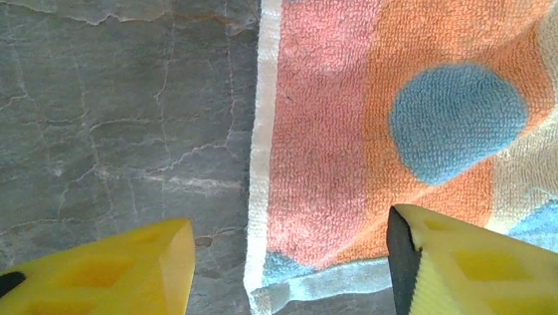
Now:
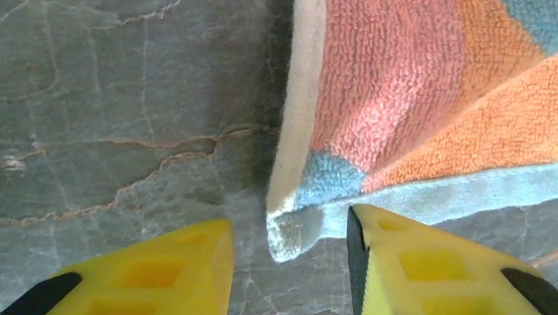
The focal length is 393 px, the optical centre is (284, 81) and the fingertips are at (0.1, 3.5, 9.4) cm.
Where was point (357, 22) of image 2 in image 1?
[289, 176]
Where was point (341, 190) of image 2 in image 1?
[298, 272]
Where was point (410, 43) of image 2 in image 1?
[326, 187]
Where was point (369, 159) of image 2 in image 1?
[306, 259]
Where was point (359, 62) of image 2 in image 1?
[291, 201]
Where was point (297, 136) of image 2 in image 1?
[258, 243]
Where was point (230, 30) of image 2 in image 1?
[215, 172]
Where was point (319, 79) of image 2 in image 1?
[267, 211]
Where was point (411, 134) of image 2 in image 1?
[334, 243]
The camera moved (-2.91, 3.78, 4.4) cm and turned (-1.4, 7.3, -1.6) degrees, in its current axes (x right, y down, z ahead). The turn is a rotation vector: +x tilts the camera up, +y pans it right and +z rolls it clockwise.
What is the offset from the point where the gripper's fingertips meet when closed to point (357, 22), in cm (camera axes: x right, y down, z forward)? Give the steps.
Match in image 1: (289, 176)
Lens distortion: small
With the camera's turn undone = (289, 176) rotated by (1.4, -7.3, 1.6) degrees = (236, 166)
Disparity in y = 166 − 22 = 144 px
Pixels from centre = 166 − 81 = 85 px
Depth = (focal length × move down − pixels from centre × move ahead) ÷ disparity = (393 × 3.78 − 85 × 4.4) ÷ 144 = (1485.54 − 374) ÷ 144 = 1111.54 ÷ 144 = 7.7 cm
Right of the camera = (x − centre x) × depth ÷ focal length = (357 − 284) × 7.7 ÷ 393 = 1.4 cm
Down from the camera = (y − centre y) × depth ÷ focal length = (22 − 81) × 7.7 ÷ 393 = -1.2 cm
From the fingertips = (right, down, depth) − fingertips = (1.4, -1.2, 7.7) − (0.1, 3.5, 9.4) = (1.3, -4.7, -1.7) cm
If I closed now, would that point be between the fingertips? no
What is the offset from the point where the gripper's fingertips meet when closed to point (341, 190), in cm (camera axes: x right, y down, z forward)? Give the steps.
Match in image 1: (298, 272)
Lens distortion: small
With the camera's turn undone = (298, 272) rotated by (1.4, -7.3, 1.6) degrees = (243, 261)
Disparity in x = 243 − 341 = -98 px
Pixels from centre = 243 − 284 = -41 px
Depth = (focal length × move right − pixels from centre × move ahead) ÷ disparity = (393 × (-2.91) − (-41) × 4.4) ÷ (-98) = (-1143.63 − (-180.4)) ÷ (-98) = -963.23 ÷ (-98) = 9.8 cm
Right of the camera = (x − centre x) × depth ÷ focal length = (341 − 284) × 9.8 ÷ 393 = 1.4 cm
Down from the camera = (y − centre y) × depth ÷ focal length = (190 − 81) × 9.8 ÷ 393 = 2.7 cm
From the fingertips = (right, down, depth) − fingertips = (1.4, 2.7, 9.8) − (0.1, 3.5, 9.4) = (1.3, -0.8, 0.4) cm
If I closed now, would that point be between the fingertips? maybe
